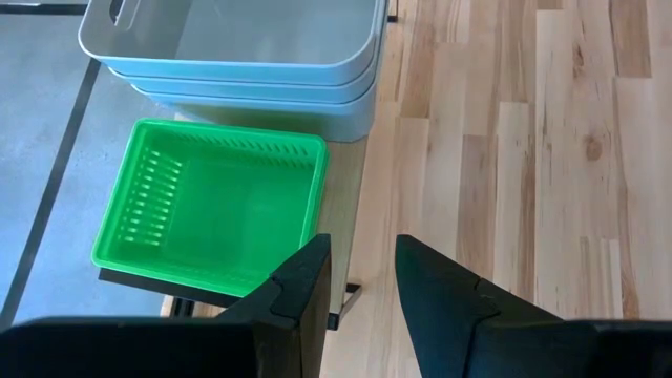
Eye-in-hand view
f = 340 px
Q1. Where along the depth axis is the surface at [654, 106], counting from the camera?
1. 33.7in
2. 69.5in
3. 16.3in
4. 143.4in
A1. 3

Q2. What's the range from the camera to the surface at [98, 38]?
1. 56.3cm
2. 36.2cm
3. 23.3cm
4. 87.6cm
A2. 3

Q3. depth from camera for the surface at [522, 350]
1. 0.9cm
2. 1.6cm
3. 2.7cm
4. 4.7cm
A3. 4

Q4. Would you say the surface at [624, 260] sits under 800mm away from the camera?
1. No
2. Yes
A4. 2

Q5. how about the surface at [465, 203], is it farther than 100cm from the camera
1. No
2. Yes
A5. 1

